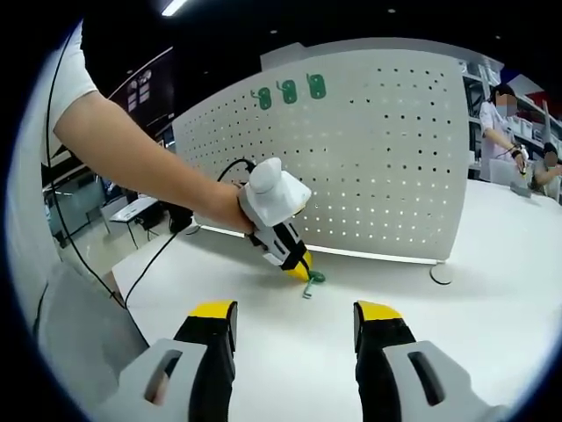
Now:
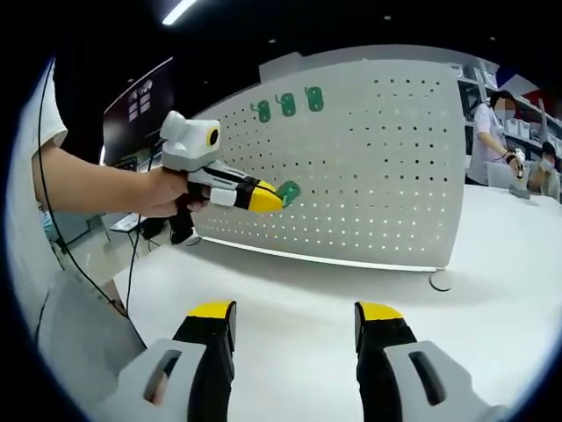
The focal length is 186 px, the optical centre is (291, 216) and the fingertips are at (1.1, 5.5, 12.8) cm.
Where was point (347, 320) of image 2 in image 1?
[346, 312]
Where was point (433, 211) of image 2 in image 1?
[435, 202]
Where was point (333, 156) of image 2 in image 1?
[334, 145]
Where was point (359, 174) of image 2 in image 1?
[361, 163]
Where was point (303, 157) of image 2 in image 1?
[304, 145]
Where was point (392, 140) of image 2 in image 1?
[395, 129]
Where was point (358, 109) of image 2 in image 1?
[360, 98]
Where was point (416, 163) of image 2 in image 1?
[419, 154]
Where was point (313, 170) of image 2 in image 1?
[314, 158]
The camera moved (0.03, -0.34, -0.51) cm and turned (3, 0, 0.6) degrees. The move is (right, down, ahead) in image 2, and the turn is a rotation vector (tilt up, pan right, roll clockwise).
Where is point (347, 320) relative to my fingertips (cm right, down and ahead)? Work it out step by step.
Same point in image 1: (346, 312)
Lens distortion: too large to triangulate
Depth ≈ 23.4 cm
Right of the camera ≈ 8.2 cm
Down from the camera ≈ 15.3 cm
Offset = (right, down, depth) - fingertips = (8.2, 15.3, 23.4) - (1.1, 5.5, 12.8) = (7.1, 9.8, 10.6) cm
Would the fingertips close on that exact spot? no
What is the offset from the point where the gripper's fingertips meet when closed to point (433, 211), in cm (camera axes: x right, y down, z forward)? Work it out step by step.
Same point in image 1: (435, 202)
Lens distortion: too large to triangulate
Depth ≈ 24.1 cm
Right of the camera ≈ 23.3 cm
Down from the camera ≈ -0.8 cm
Offset = (right, down, depth) - fingertips = (23.3, -0.8, 24.1) - (1.1, 5.5, 12.8) = (22.2, -6.3, 11.3) cm
Would the fingertips close on that exact spot? no
